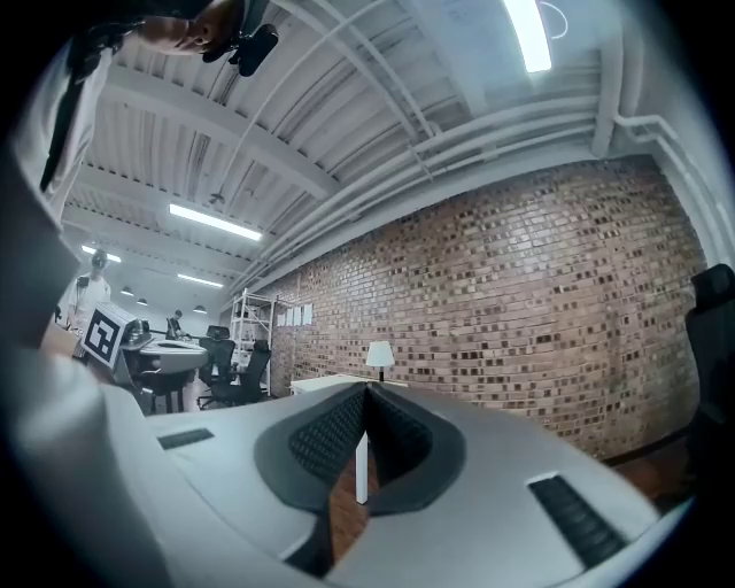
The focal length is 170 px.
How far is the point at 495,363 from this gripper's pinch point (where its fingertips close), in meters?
1.29

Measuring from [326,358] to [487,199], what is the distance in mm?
2291

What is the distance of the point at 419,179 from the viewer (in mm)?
1348

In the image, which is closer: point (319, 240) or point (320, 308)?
point (320, 308)

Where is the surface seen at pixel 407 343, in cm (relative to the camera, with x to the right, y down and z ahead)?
(33.8, 41.9, 139.4)

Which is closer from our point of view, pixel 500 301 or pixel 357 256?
pixel 500 301

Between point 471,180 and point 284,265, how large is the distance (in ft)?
10.54

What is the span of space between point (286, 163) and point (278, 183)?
24.36 inches

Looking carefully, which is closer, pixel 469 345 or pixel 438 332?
pixel 469 345

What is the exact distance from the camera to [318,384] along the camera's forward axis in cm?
133.5

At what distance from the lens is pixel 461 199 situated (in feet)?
4.31

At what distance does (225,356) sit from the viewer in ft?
6.24

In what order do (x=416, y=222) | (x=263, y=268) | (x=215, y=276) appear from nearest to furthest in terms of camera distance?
(x=416, y=222)
(x=263, y=268)
(x=215, y=276)

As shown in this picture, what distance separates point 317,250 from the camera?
2498mm

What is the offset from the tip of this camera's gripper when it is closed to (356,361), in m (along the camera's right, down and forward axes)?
(-0.095, 0.625, 1.566)

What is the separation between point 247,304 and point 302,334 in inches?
67.78

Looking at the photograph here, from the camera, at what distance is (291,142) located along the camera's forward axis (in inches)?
50.01

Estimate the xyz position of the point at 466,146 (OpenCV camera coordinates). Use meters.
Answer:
(0.770, -1.138, 0.975)

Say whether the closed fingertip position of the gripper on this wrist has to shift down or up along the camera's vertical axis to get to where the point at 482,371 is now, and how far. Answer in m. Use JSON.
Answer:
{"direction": "down", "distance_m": 0.479}

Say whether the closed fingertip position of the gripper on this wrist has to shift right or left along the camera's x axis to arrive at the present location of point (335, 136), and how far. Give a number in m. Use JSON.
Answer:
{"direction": "left", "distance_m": 0.282}

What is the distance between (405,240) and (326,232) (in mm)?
1360

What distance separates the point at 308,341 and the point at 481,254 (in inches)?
86.24

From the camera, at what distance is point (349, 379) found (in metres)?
1.51

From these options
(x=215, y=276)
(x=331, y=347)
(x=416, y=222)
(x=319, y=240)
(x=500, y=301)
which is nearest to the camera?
(x=500, y=301)

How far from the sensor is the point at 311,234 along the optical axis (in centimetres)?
221.2

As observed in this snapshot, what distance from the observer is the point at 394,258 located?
5.378 ft

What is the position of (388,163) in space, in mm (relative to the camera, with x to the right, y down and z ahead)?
(185, -1097, 1243)
